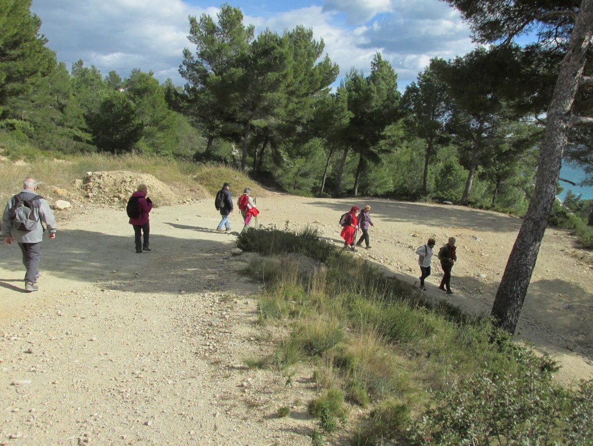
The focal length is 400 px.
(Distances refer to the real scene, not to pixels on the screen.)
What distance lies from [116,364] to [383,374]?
2.71 m

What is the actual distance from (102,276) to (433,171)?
1381 inches

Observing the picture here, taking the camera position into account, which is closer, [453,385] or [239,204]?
[453,385]

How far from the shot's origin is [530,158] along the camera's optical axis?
85.0 ft

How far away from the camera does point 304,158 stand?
101ft

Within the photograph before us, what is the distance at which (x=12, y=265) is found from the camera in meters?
6.88

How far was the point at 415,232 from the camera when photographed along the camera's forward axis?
1472 centimetres

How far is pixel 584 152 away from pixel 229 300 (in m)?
21.4

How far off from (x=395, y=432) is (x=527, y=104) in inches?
458

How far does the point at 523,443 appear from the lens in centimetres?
255

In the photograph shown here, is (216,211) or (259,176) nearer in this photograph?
(216,211)

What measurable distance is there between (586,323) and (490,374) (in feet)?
24.7

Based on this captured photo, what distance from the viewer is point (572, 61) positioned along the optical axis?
6.88 m

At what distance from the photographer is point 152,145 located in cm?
3091

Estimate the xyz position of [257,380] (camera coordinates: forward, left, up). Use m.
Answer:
(3.80, 0.37, -1.51)

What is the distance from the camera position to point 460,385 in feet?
11.9

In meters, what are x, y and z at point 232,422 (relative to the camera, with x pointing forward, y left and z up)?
(3.24, 0.52, -1.62)

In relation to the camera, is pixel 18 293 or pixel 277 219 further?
pixel 277 219

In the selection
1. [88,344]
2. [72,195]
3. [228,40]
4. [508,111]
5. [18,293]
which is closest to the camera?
[88,344]

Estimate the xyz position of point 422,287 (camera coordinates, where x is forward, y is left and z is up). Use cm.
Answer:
(977, -309, -159)

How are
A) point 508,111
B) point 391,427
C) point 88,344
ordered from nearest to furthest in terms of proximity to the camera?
point 391,427 → point 88,344 → point 508,111

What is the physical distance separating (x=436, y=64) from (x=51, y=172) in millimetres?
14913

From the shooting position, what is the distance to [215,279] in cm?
674
